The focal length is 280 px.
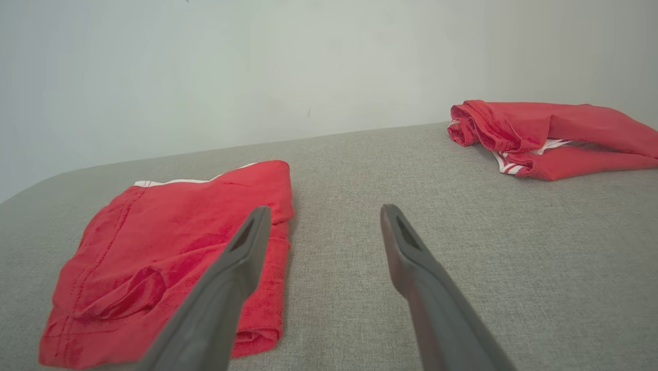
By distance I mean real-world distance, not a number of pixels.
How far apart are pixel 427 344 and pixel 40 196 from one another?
0.570m

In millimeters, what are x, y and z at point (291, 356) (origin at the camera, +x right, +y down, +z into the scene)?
(-23, 104, 159)

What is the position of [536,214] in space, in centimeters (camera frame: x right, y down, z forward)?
(17.7, 2.4, 22.5)

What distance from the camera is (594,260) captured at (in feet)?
0.590

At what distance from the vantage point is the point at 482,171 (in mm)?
291

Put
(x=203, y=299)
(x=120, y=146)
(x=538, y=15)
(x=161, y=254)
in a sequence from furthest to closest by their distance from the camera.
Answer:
(x=120, y=146) > (x=538, y=15) > (x=161, y=254) > (x=203, y=299)

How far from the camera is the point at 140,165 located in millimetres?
448

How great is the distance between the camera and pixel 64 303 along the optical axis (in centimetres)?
17.8

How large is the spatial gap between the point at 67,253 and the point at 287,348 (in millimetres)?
262

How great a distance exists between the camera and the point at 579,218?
21.4 cm

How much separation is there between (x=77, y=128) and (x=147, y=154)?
0.176 metres

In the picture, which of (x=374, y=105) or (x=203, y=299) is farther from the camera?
(x=374, y=105)

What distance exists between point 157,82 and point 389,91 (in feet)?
1.654

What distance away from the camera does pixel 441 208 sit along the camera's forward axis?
0.814ft

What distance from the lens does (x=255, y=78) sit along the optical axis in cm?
60.4

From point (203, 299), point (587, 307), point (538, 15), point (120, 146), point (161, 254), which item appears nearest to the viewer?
point (203, 299)

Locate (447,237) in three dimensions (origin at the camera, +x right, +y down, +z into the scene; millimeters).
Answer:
(96, 42, 218)

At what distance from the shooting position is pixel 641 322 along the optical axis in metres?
0.140

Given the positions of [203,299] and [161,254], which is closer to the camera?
[203,299]

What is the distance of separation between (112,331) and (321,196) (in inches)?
7.74

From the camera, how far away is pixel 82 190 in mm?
393

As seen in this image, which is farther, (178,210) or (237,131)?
(237,131)

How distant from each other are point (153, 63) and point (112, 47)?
8.9 centimetres
